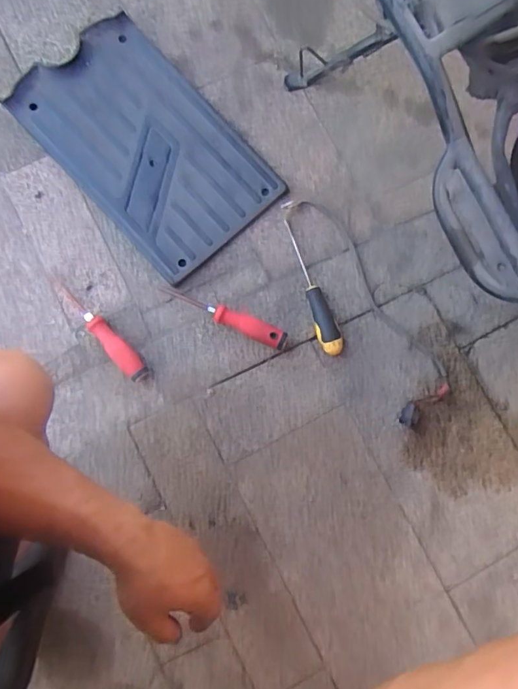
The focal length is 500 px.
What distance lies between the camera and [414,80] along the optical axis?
0.82m

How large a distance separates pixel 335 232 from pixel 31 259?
466 mm

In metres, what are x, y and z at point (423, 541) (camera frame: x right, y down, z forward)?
(0.239, 0.285, 0.739)

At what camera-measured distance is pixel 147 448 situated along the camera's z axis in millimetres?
742

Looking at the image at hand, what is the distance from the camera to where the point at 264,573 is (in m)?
0.73

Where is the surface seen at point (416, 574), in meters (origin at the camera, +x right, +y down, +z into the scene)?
(0.226, 0.328, 0.731)

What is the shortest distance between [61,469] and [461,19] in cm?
59.8

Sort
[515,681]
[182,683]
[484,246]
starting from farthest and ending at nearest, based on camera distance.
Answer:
[182,683]
[484,246]
[515,681]

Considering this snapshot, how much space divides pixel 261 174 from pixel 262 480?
18.56 inches

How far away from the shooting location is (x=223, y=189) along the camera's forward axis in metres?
0.79

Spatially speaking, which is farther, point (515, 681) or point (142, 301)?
point (142, 301)

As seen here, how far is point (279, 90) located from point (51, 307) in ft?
1.66

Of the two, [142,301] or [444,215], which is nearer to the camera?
[444,215]

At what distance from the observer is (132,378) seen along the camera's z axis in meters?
0.74

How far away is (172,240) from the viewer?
76.1 cm

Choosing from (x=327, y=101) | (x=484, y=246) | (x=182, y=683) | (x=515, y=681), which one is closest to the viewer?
(x=515, y=681)

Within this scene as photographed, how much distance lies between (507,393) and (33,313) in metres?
0.72

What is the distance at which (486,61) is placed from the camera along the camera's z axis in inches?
22.99

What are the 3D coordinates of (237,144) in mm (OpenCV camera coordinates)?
(-34, -320, 792)

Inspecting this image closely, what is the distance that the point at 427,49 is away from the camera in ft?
1.75

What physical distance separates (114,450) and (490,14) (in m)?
0.72

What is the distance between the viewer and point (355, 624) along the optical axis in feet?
2.37

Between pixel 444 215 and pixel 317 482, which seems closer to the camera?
pixel 444 215
